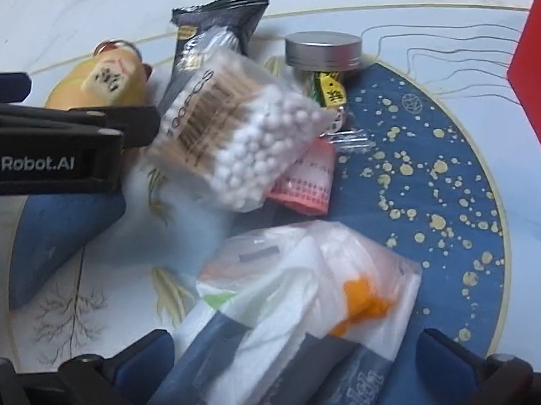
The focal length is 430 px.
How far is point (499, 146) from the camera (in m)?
0.196
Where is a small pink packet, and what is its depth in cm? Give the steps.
Location: (304, 187)
Edge pixels: (294, 209), (326, 141)
Apparent span = sqrt((326 - 294)^2 + (209 - 141)^2) = 75 px
True span: about 3.1 cm
Depth = focal length * true span / apparent span = 430 * 3.1 / 75 = 17.8 cm
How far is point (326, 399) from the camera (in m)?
0.121
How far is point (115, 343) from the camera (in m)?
0.172
